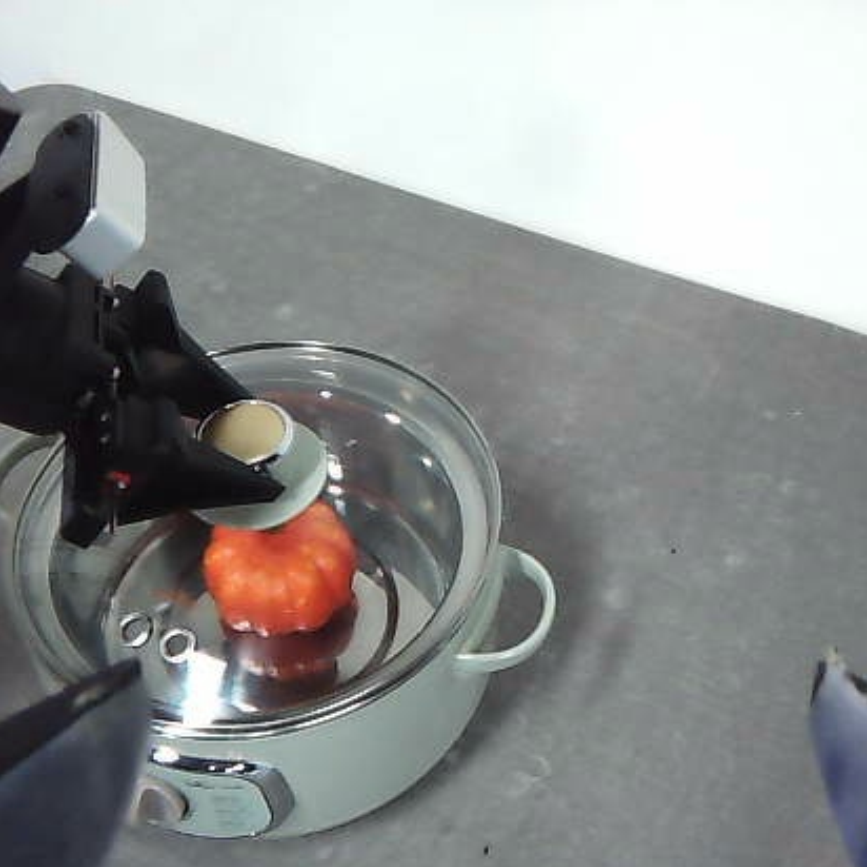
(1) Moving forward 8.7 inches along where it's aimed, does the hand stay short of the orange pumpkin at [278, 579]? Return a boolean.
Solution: true
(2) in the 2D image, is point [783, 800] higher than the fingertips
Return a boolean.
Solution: false
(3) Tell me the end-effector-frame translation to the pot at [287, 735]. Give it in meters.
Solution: left 0.084 meters; down 0.170 meters; forward 0.231 meters
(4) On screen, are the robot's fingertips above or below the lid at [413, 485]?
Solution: below
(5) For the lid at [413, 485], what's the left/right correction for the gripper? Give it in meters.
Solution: left 0.040 meters
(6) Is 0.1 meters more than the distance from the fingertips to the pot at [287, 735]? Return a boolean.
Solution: false
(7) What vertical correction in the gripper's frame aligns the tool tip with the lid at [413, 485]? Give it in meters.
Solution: down 0.117 meters
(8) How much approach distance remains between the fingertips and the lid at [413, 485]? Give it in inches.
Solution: about 15.7 inches
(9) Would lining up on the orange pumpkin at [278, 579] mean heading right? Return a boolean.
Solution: false
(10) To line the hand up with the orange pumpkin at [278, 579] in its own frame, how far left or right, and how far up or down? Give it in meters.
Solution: left 0.107 meters; down 0.145 meters
